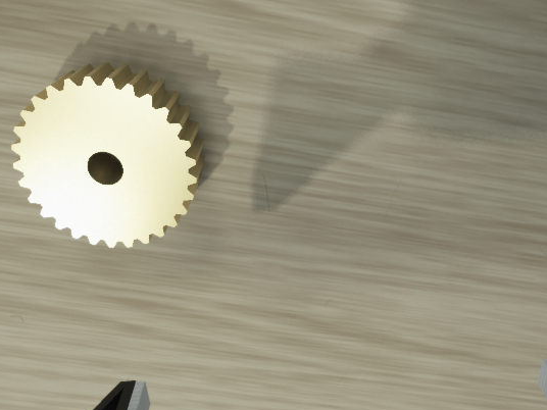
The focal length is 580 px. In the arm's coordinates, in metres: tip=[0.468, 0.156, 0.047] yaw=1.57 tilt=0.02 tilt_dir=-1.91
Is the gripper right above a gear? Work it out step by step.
Gear: pixel (118, 130)
Going straight down, the gripper lands at: (331, 268)
Error right in the image ≈ -0.056 m
Error up in the image ≈ 0.056 m
Image right, in the arm's axes = (cos(yaw), sin(yaw)) = (cos(1.57), sin(1.57)) = (0.001, 1.000)
Image up, in the arm's axes = (-sin(yaw), cos(yaw)) = (-1.000, 0.001)
Move = error right × image right + error up × image up = -0.056 × (0.001, 1.000) + 0.056 × (-1.000, 0.001) = (-0.056, -0.056) m
New position = tip + move = (0.468, 0.156) + (-0.056, -0.056) = (0.412, 0.100) m
Distance to move = √((-0.056)² + (-0.056)²) = 0.079 m
Lined up (within 0.02 m)? 0.079 ≥ 0.02, so no
